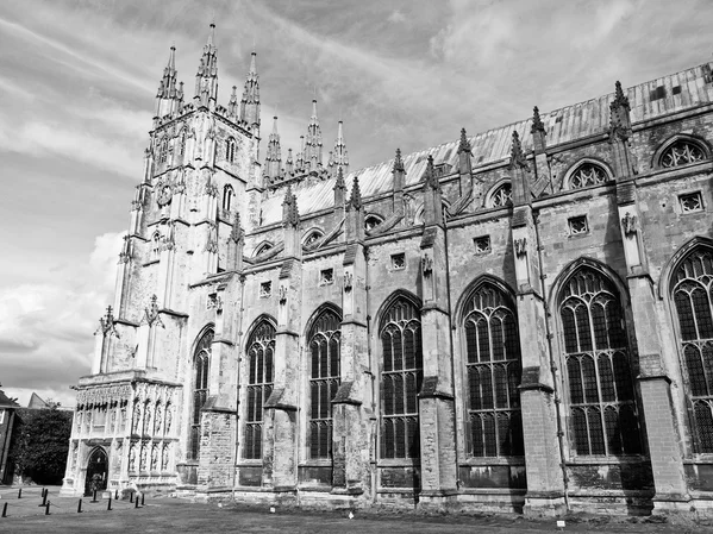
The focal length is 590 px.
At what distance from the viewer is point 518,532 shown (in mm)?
17771

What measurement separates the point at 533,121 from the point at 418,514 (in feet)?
68.1

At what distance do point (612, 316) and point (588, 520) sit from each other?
745cm

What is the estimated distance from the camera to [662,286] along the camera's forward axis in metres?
21.9

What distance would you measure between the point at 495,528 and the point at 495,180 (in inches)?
794

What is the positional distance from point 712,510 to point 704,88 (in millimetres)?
21386

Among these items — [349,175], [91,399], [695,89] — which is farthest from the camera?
[349,175]

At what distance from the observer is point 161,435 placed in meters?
35.9

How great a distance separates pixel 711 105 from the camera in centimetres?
2788

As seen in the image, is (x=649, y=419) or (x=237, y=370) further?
(x=237, y=370)

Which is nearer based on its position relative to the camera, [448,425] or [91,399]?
[448,425]

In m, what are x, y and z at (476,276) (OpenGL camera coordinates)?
(5.30, -0.42, -26.18)

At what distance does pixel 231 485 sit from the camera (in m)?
31.4

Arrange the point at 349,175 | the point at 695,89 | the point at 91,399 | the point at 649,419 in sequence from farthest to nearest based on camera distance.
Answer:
the point at 349,175 > the point at 91,399 > the point at 695,89 > the point at 649,419

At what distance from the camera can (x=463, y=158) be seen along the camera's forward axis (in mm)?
34163

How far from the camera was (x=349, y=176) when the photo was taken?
46.3 m

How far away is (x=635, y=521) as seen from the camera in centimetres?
1982

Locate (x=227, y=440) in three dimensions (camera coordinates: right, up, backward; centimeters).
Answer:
(-693, -937, -3199)

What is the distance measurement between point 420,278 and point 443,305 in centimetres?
207

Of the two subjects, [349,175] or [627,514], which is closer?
[627,514]

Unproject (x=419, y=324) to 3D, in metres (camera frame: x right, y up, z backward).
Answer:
(2.91, -2.64, -27.43)

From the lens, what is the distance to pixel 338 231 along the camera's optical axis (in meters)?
35.1

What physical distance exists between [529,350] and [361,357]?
807cm
